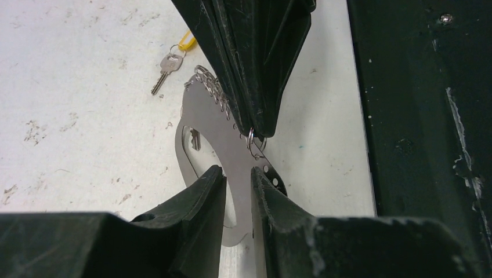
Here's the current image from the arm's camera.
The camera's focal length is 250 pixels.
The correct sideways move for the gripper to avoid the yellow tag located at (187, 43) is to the right.
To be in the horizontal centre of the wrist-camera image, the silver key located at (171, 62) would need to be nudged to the right.
